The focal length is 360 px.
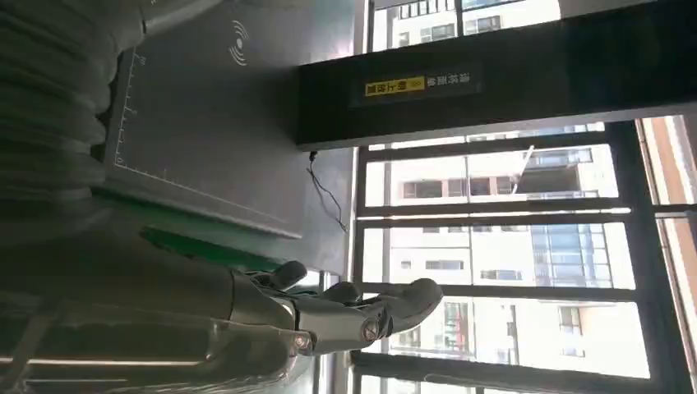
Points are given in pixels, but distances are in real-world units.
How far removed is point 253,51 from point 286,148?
0.508 ft

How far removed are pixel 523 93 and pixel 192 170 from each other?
1.402 ft

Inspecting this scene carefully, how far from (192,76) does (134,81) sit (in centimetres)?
7.8

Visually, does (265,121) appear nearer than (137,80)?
No

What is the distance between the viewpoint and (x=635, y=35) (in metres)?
0.438

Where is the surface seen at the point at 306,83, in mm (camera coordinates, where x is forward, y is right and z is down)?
(607, -71, -199)

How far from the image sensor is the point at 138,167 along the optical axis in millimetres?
303

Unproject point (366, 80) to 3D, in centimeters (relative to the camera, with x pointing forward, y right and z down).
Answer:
(56.1, 2.9, -18.8)

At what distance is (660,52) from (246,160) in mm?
530

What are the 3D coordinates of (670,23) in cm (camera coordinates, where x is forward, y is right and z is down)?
(42.8, 38.9, -21.4)

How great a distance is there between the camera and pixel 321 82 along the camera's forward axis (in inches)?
23.36

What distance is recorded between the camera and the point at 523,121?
1.557 feet

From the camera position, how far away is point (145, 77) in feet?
1.019

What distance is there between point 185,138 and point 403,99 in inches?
12.50

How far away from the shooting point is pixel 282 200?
562mm

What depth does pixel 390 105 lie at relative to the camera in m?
0.543

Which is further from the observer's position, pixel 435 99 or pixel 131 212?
pixel 435 99

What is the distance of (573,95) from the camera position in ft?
1.494

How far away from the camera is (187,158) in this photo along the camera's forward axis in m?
0.360

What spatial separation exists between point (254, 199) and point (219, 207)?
74mm
